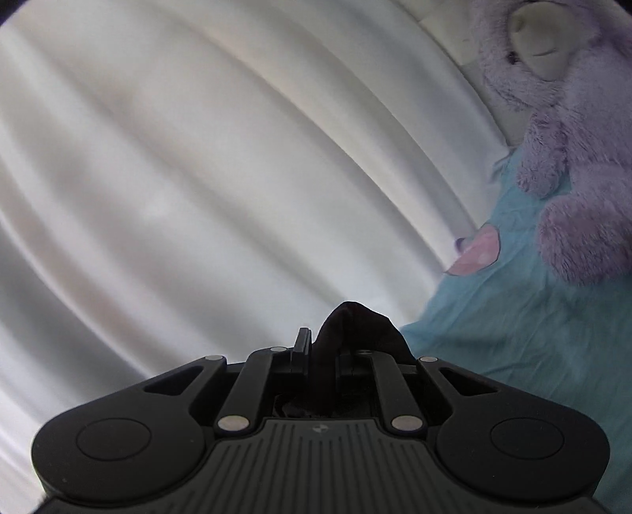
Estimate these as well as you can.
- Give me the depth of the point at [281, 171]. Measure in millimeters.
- ~436 mm
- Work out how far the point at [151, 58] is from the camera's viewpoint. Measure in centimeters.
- ~31.8 cm
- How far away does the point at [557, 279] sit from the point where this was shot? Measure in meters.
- ~0.215 m
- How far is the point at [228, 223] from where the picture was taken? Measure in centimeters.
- ~42.0 cm
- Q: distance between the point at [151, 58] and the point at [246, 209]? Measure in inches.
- ~12.6 in
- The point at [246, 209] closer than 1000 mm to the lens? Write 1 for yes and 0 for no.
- 1
